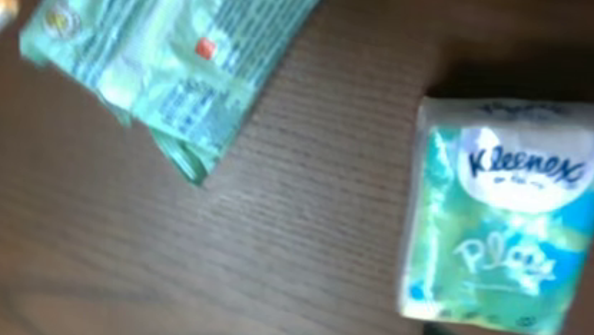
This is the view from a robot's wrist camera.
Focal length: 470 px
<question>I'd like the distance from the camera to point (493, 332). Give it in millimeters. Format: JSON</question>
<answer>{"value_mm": 199}</answer>
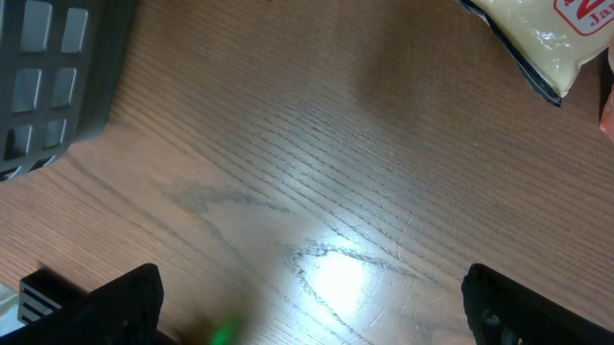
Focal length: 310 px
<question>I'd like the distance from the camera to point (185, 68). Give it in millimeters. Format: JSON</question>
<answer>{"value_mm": 224}</answer>
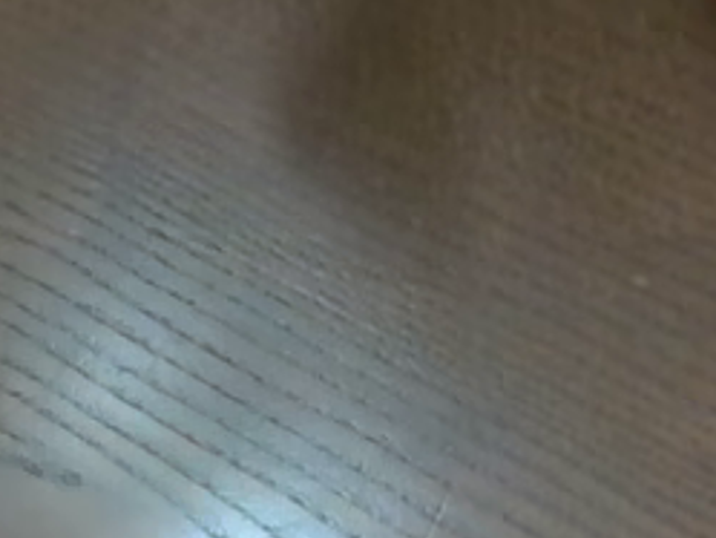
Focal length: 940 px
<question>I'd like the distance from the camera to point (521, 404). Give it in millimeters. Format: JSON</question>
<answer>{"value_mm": 214}</answer>
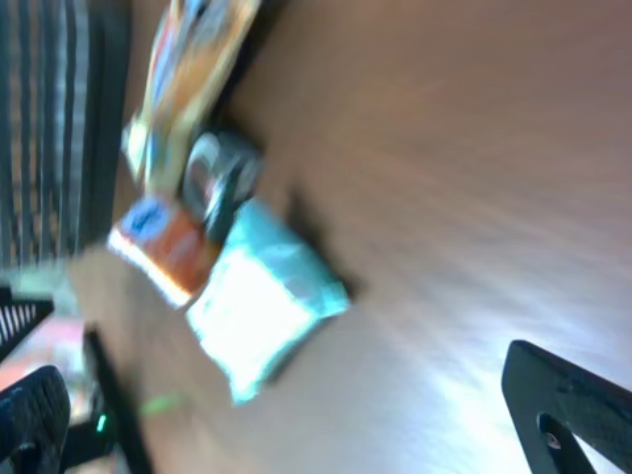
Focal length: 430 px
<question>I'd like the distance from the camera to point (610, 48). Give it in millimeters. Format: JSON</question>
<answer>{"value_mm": 139}</answer>
